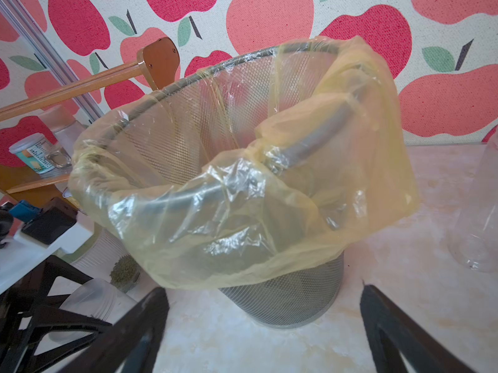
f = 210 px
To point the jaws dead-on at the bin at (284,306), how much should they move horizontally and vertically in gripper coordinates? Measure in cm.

Right 2.5 centimetres, then down 13.7 centimetres

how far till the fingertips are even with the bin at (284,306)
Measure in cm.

About 8.9 centimetres

